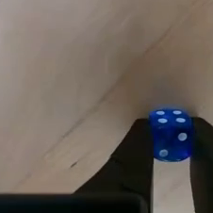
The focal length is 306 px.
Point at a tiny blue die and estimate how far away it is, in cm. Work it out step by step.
Location: (170, 136)
Edge pixels: (170, 107), (170, 161)
Apparent size = 161 - 107 = 54 px
Actual size ≈ 1.9 cm
Depth = focal length × actual size / apparent size = 306 × 1.9 / 54 = 10.8 cm
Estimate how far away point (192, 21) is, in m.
0.100
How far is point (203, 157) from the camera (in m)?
0.075
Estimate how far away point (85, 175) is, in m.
0.122
